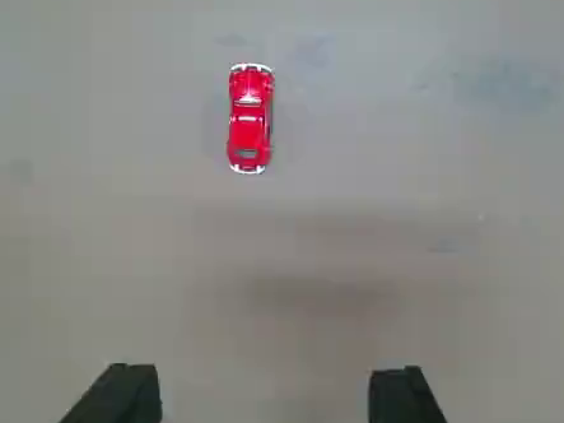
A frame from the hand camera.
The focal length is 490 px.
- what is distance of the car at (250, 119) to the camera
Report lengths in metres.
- 0.513 m
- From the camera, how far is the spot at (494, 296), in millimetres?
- 557 mm
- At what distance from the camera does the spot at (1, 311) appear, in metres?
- 0.606 m
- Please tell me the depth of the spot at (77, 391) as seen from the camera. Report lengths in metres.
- 0.617 m
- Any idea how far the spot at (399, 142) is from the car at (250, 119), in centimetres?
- 16.3 cm
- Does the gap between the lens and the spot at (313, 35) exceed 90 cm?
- no
